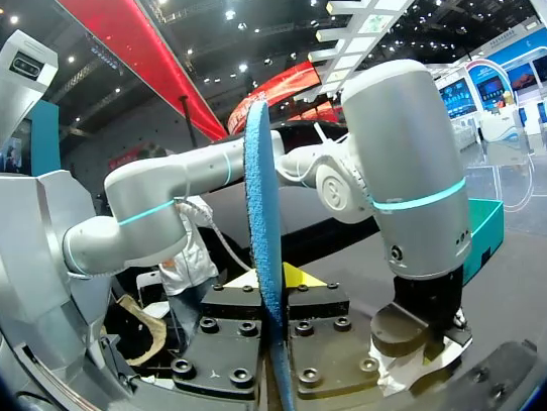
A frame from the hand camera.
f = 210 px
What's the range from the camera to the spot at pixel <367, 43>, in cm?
Roughly 560.1 cm.
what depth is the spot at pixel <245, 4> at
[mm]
Roughly 3615 mm.
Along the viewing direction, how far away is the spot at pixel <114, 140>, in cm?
Roughly 537.4 cm.
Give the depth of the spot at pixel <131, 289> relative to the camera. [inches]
Roughly 93.6 in.
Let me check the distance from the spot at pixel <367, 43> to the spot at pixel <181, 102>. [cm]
Roughly 691.4 cm.
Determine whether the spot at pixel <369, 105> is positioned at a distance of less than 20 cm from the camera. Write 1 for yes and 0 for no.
1
